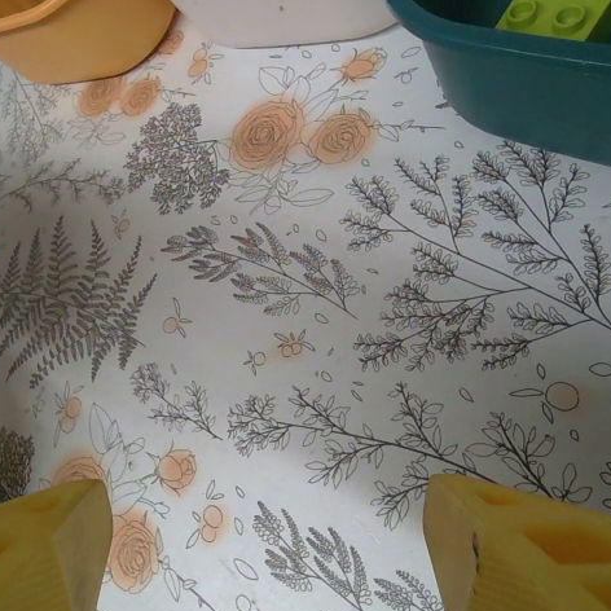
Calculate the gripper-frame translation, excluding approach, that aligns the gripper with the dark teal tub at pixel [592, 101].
87 millimeters to the right, then 65 millimeters up
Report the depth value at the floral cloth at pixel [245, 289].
224 millimeters
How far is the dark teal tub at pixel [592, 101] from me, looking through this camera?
132 millimeters
